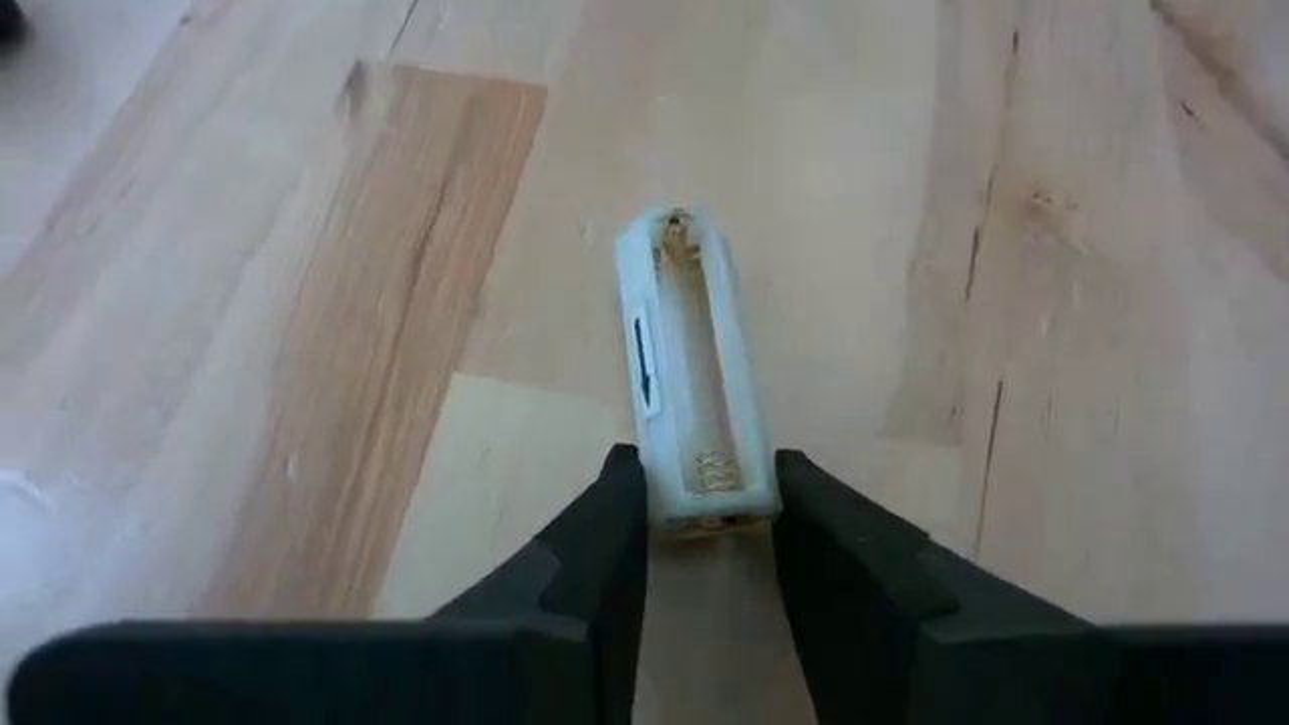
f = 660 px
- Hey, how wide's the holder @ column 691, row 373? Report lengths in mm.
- 20 mm
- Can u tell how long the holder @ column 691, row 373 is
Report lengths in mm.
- 55 mm
